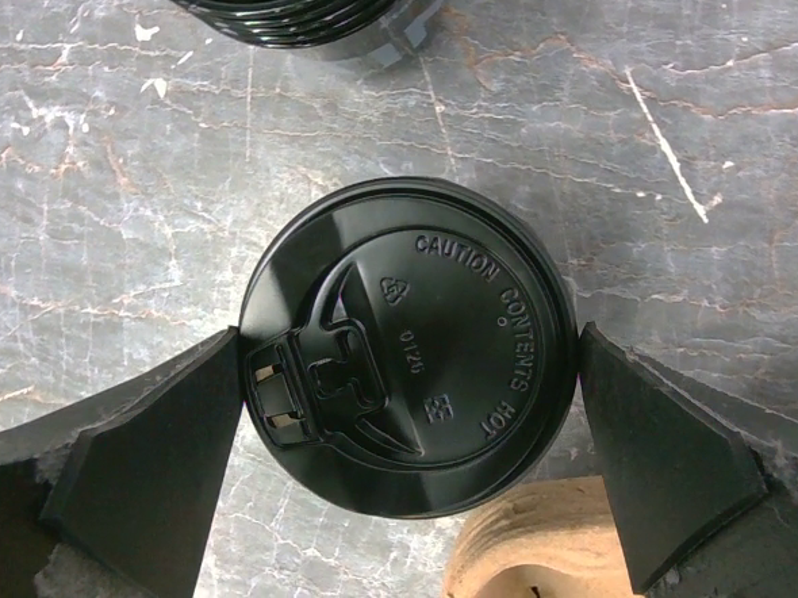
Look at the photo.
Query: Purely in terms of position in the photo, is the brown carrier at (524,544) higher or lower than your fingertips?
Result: Lower
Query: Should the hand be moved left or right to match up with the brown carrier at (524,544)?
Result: Right
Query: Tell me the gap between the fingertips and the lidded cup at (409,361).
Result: 1.0 cm
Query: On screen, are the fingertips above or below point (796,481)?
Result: Above
